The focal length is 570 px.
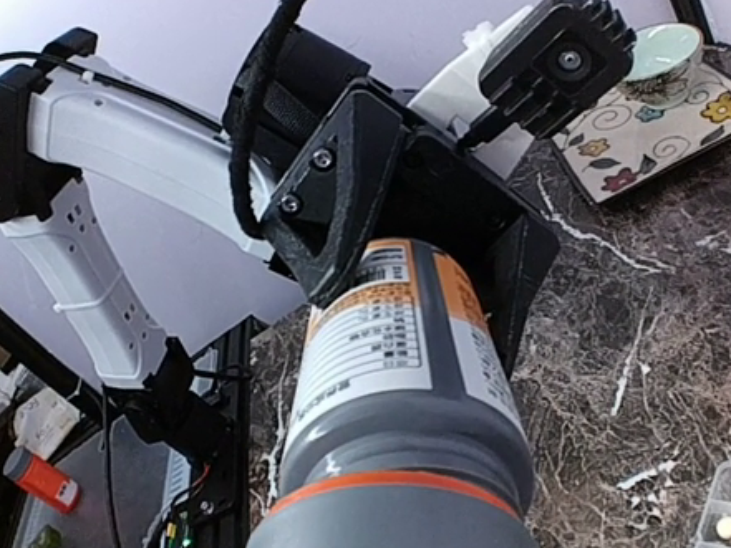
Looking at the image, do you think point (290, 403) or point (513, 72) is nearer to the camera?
point (513, 72)

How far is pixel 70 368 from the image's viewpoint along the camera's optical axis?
76.2cm

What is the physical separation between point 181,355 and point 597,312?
38.6 centimetres

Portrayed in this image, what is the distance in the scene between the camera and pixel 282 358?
25.30 inches

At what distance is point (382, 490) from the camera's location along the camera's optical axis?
7.7cm

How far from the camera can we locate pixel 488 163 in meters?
0.230

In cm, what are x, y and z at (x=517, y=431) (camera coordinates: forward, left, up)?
(10.3, -2.9, -3.0)

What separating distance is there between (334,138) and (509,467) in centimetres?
12.6

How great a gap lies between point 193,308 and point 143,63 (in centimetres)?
33.4

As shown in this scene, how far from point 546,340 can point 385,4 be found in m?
0.407

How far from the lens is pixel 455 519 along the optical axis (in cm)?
7.4

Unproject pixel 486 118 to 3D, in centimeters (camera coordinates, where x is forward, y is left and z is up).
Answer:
(20.6, -4.5, 5.9)

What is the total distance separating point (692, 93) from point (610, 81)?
456mm

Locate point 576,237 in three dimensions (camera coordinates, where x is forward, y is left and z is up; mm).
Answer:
(497, -193, 34)

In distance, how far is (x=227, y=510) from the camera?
0.497 meters

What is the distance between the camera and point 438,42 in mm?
620

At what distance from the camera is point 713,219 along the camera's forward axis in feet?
1.337

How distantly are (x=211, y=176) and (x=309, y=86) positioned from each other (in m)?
0.090

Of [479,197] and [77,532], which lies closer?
[479,197]

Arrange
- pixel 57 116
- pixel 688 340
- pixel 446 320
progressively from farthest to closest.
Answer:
1. pixel 688 340
2. pixel 57 116
3. pixel 446 320

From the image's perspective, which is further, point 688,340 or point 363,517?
point 688,340

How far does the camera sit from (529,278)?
192mm

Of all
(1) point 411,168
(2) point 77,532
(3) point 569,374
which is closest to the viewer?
(1) point 411,168
